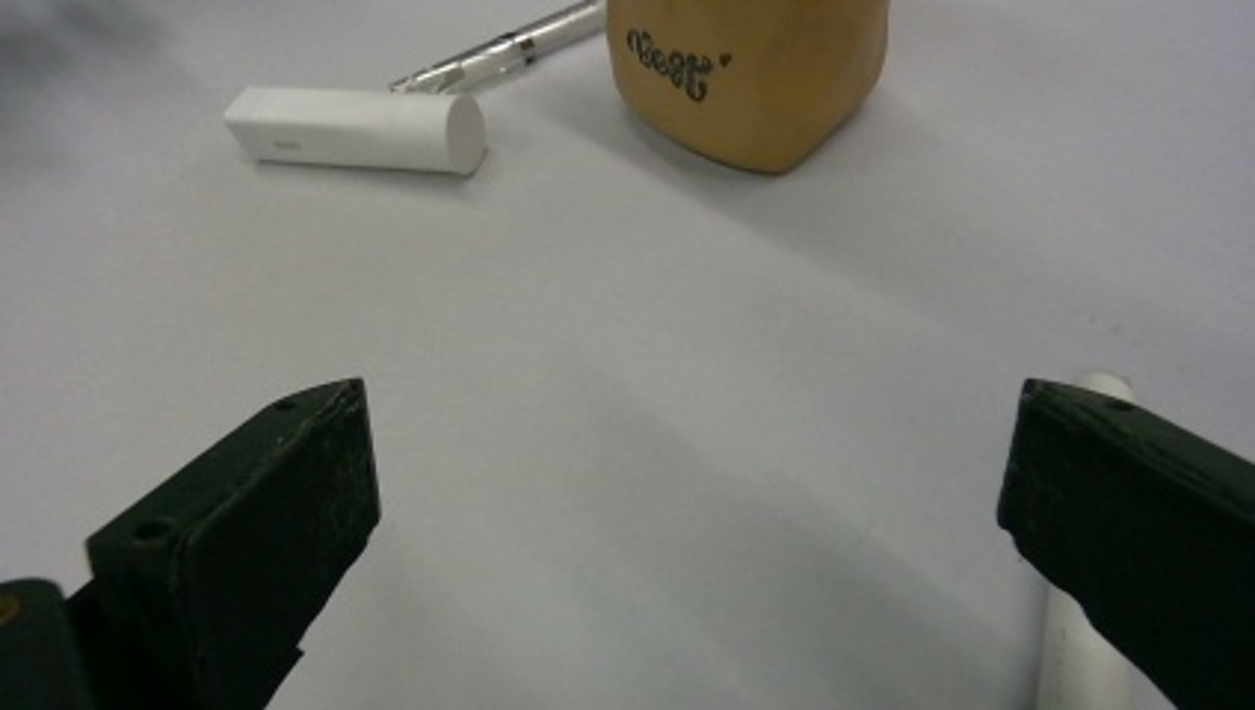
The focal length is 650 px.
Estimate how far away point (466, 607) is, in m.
0.14
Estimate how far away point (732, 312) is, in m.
0.17
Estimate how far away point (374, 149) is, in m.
0.21
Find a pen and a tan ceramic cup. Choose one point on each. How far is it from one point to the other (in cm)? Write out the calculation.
Pen: at (504, 54), depth ≈ 23.7 cm
Tan ceramic cup: at (747, 75), depth ≈ 16.6 cm
Gap in the image plane ≈ 8.5 cm
Depth gap = 23.7 − 16.6 = 7.1 cm
Distance = √(gap in the image plane² + depth gap²) = √(8.5² + 7.1²) = 11.1 cm
